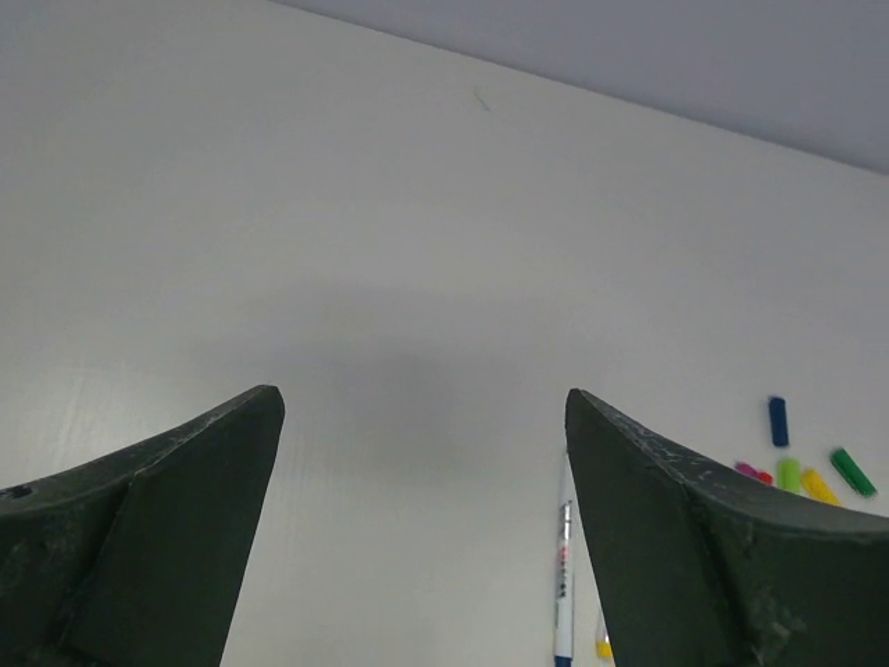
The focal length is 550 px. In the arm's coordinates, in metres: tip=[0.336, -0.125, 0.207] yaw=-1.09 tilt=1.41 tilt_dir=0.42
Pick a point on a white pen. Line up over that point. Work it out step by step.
White pen: pixel (563, 645)
Where the gripper would land: (338, 531)
Offset right in the image: about 0.136 m
Offset up in the image: about -0.055 m
Image right, in the arm's axes = (cos(yaw), sin(yaw)) = (cos(-1.09), sin(-1.09)) = (0.462, -0.887)
Image up, in the arm's axes = (-sin(yaw), cos(yaw)) = (0.887, 0.462)
Move = offset right * image right + offset up * image up = 0.136 * (0.462, -0.887) + (-0.055) * (0.887, 0.462) = (0.014, -0.146) m
Goal = tip + move = (0.336, -0.125) + (0.014, -0.146) = (0.350, -0.271) m
Length of the move = sqrt(0.014^2 + (-0.146)^2) = 0.147 m
Lined up already (within 0.02 m)? 0.147 >= 0.02, so no
